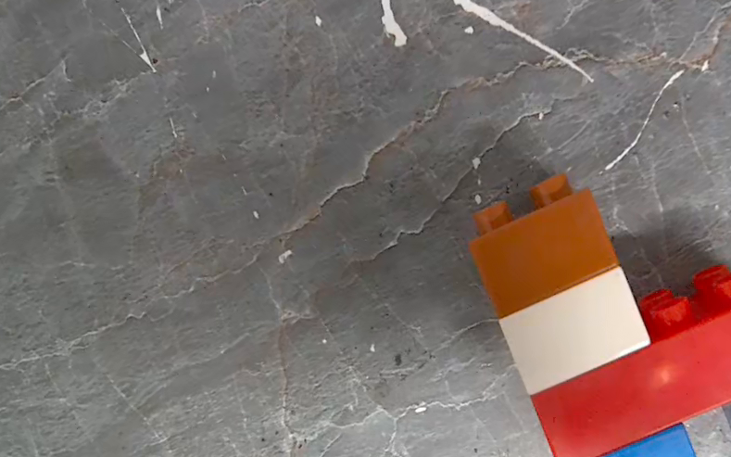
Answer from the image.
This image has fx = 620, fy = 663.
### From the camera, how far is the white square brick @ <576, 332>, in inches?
approximately 5.5in

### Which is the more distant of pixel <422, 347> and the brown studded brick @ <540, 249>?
pixel <422, 347>

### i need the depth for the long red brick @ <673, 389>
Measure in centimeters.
approximately 13.6cm

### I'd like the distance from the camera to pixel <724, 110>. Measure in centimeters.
approximately 16.1cm

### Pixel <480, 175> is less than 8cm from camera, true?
no

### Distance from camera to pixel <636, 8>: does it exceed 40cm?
no

